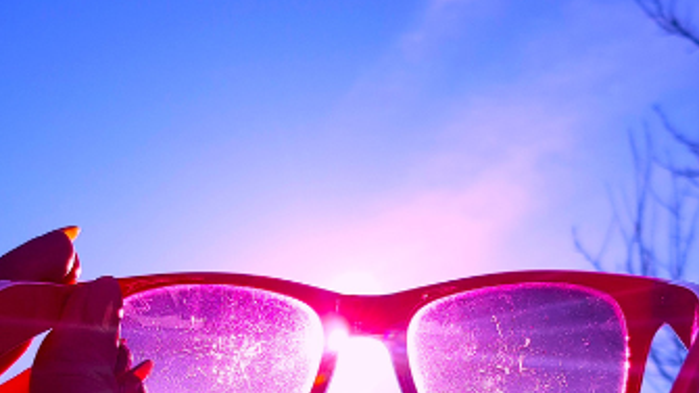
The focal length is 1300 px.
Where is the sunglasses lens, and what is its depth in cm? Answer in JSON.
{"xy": [522, 371], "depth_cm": 29.7}
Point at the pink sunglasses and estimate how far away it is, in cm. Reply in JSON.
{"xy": [441, 345], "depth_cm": 29.9}
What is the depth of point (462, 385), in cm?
30.2
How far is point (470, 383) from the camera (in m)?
0.302
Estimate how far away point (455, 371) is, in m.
0.301
